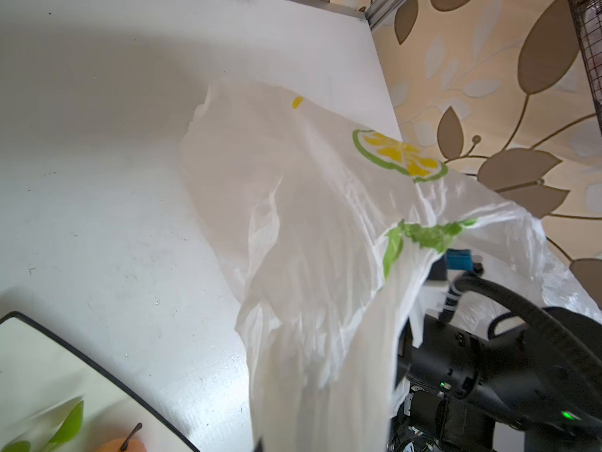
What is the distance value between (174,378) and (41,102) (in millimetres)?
294

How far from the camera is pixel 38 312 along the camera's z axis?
0.227 m

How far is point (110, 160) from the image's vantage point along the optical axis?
27.3 centimetres

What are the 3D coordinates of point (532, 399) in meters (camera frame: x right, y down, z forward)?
(0.170, 0.119, 0.181)

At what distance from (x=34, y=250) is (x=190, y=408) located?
0.698ft

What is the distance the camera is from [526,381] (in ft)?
0.596

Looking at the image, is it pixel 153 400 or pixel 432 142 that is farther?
pixel 432 142

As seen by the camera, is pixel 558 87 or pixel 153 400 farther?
pixel 558 87

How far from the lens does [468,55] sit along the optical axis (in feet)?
1.708

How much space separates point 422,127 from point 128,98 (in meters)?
0.617

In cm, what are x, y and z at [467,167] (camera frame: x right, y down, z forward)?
(39.0, -12.7, 58.0)

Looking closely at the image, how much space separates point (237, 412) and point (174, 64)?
41.7 cm

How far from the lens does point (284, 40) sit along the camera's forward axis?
43.9 cm

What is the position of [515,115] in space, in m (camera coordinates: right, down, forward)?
(0.427, -0.204, 0.492)

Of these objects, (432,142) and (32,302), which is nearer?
(32,302)

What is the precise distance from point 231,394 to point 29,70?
1.252 feet

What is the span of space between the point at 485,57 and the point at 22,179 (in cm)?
73.9

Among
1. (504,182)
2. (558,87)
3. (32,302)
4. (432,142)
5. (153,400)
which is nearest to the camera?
(32,302)

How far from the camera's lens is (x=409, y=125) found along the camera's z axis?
2.149 feet

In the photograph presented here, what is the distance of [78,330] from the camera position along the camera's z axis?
24.0cm

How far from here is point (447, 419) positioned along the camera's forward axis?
407 millimetres

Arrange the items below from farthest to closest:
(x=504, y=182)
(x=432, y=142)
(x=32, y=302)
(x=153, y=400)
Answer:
(x=432, y=142)
(x=504, y=182)
(x=153, y=400)
(x=32, y=302)

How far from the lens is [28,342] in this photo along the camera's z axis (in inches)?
8.46
